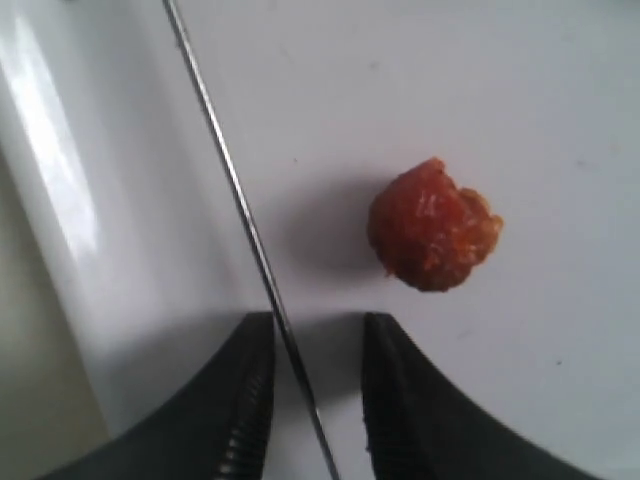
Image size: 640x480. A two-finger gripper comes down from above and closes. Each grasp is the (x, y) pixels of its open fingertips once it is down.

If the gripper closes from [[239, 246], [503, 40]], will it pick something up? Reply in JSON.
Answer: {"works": false, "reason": "slips"}

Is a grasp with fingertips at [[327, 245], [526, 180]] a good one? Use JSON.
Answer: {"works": true}

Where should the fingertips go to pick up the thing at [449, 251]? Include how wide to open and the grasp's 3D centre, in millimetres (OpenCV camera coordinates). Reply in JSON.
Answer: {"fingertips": [[344, 147], [492, 279]], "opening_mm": 45, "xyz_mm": [22, -1, 108]}

